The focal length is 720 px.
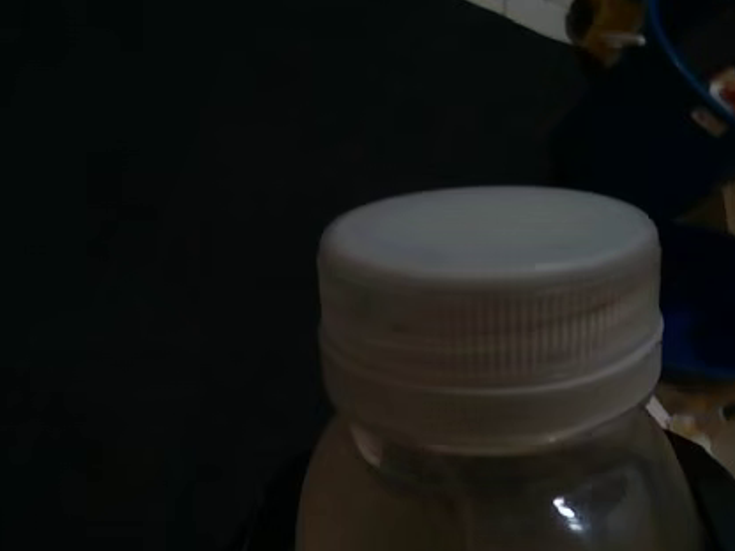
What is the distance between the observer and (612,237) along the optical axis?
6.6cm

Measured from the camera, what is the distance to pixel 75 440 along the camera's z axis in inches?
14.80

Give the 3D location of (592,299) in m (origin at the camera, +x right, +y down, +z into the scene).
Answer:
(0.020, 0.002, 0.061)

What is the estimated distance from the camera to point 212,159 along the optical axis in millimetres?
496

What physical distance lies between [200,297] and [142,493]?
121mm

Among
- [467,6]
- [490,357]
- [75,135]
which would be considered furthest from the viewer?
[467,6]

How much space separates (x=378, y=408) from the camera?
65 millimetres

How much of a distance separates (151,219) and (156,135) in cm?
6.9

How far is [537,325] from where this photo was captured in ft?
0.196

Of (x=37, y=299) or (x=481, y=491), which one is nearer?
(x=481, y=491)

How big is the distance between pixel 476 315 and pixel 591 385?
13 millimetres

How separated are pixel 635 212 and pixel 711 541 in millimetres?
36

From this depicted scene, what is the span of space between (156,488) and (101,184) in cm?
19.5

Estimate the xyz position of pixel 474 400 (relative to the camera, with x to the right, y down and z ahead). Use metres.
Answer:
(0.009, 0.011, 0.060)

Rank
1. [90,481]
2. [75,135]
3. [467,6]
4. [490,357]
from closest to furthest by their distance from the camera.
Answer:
[490,357]
[90,481]
[75,135]
[467,6]

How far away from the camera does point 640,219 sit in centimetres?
7.2

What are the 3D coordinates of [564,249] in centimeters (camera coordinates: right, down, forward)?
(1.8, -0.2, 6.3)

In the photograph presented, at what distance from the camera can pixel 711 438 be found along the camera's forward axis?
52.1cm

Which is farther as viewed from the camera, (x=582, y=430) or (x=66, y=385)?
(x=66, y=385)

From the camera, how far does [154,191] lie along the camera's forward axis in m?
0.468

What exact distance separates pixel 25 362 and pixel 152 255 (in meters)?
0.096

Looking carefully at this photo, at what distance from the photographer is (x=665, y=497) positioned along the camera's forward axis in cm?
6.9
